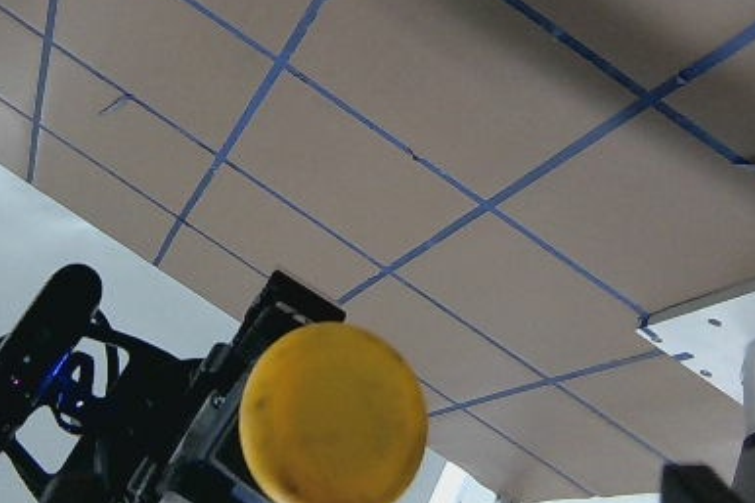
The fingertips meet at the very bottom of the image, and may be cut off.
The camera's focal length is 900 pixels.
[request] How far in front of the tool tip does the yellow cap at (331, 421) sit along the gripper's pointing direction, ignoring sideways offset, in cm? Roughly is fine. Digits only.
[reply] 1
